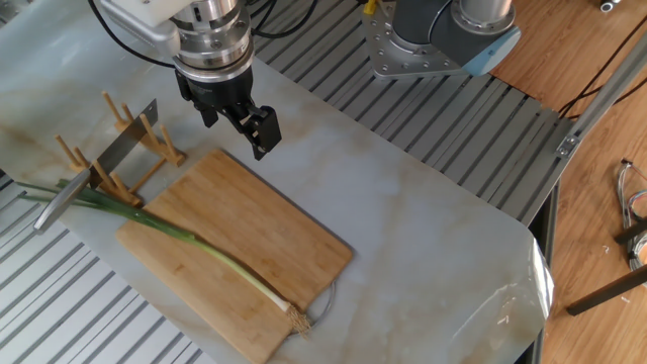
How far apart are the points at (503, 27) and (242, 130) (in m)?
0.53
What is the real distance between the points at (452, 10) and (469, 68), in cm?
11.2
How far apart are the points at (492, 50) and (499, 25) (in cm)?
4.3
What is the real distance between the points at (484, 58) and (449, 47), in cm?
7.7
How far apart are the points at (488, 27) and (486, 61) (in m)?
0.06
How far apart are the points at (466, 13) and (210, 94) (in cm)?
52.4
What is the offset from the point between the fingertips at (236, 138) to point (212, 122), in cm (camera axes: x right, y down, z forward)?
-3.5, -2.2, 1.1
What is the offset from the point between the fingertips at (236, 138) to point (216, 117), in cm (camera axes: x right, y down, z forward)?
-3.0, -3.0, 1.3
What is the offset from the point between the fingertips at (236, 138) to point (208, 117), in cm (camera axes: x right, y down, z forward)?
-3.7, -2.8, -0.3
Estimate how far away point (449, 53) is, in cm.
91.4
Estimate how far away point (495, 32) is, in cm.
82.8
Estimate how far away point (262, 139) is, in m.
0.56
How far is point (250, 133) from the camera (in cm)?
58.0
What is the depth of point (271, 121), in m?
0.56
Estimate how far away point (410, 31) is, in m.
0.97
